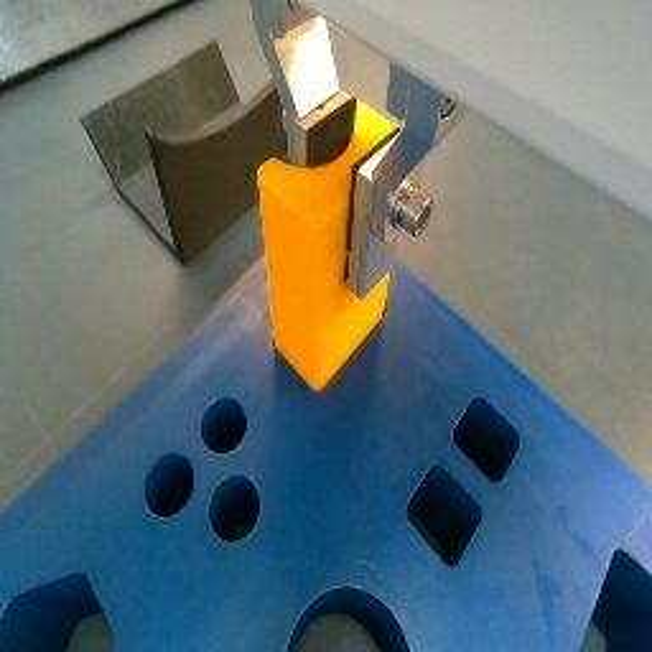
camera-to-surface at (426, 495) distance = 178mm
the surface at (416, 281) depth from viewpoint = 204mm
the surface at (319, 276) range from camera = 132mm
